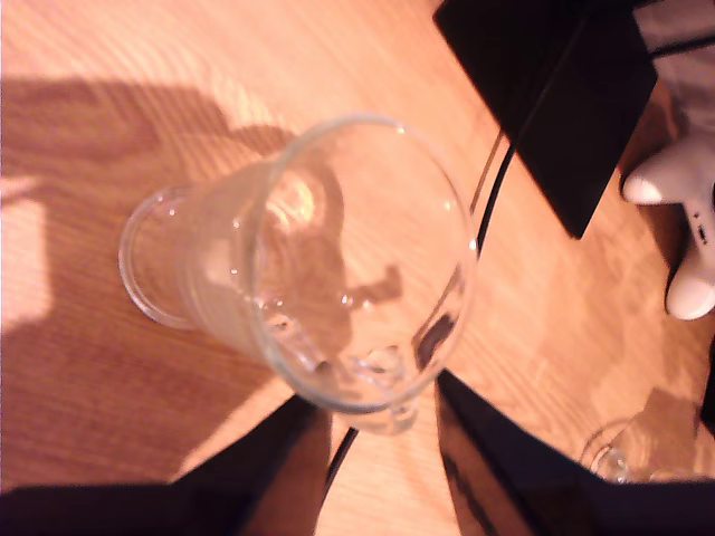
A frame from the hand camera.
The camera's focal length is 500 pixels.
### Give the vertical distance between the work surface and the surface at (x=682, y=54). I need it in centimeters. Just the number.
2.1

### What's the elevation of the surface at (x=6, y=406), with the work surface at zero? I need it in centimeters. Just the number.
0.0

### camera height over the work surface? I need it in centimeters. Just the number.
19.7

